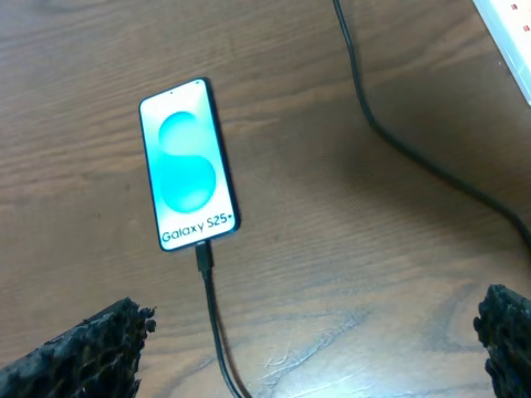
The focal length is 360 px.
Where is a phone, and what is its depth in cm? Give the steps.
Pixel: (197, 216)
Edges: (148, 172), (225, 155)
Apparent size = √((225 - 148)² + (172 - 155)²) = 79 px
True size ≈ 7.5 cm
Distance = focal length × true size / apparent size = 360 × 7.5 / 79 = 34.2 cm
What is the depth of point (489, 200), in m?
0.28
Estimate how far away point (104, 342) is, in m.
0.07
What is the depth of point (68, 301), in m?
0.33
